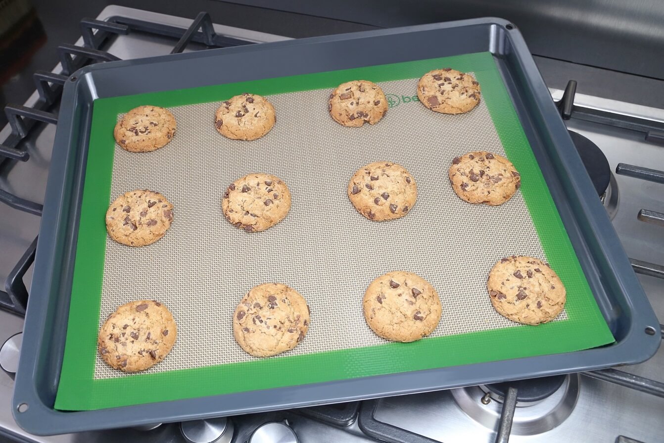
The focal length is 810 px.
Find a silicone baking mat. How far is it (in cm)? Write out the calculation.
Location: (314, 240)
Edge pixels: (75, 268), (557, 216)
Size in the image = sqrt((557 - 75)**2 + (268 - 216)**2) = 485 px
True size ~ 41.7 cm
Distance from the camera = focal length * true size / size in the image = 810 * 41.7 / 485 = 69.6 cm
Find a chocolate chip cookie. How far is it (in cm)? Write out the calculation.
Location: (137, 336)
Edge pixels: (101, 357), (172, 316)
Size in the image = sqrt((172 - 101)**2 + (357 - 316)**2) = 82 px
True size ~ 6.5 cm
Distance from the camera = focal length * true size / size in the image = 810 * 6.5 / 82 = 64.2 cm
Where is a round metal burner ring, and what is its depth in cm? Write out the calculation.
Location: (524, 412)
Edge pixels: (461, 408), (575, 404)
Size in the image = sqrt((575 - 461)**2 + (408 - 404)**2) = 114 px
True size ~ 8.7 cm
Distance from the camera = focal length * true size / size in the image = 810 * 8.7 / 114 = 61.8 cm
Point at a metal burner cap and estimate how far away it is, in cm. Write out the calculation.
Location: (529, 388)
Edge pixels: (489, 390), (562, 385)
Size in the image = sqrt((562 - 489)**2 + (390 - 385)**2) = 73 px
True size ~ 5.5 cm
Distance from the camera = focal length * true size / size in the image = 810 * 5.5 / 73 = 61.0 cm
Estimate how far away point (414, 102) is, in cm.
78.1
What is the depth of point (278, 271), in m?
0.687
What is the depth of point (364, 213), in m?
0.710
